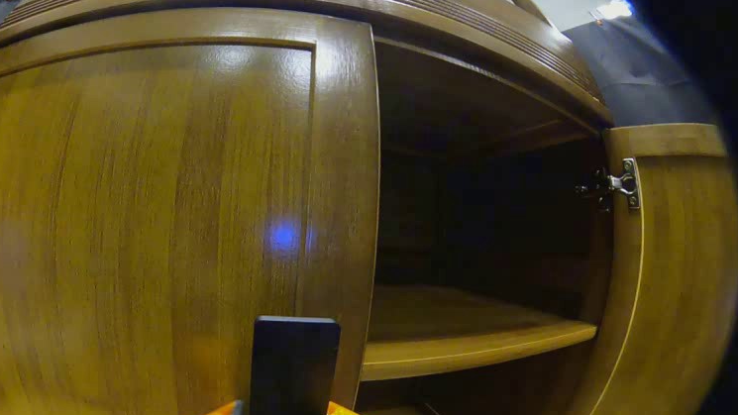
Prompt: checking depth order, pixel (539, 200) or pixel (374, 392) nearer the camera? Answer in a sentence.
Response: Looking at pixel (539, 200) and pixel (374, 392), what sits nearer the lens is pixel (539, 200).

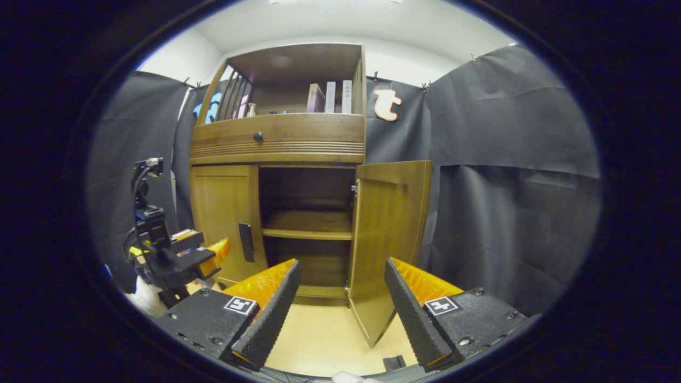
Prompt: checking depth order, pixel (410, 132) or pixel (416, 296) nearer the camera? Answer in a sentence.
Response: Looking at pixel (410, 132) and pixel (416, 296), what sits nearer the lens is pixel (416, 296).

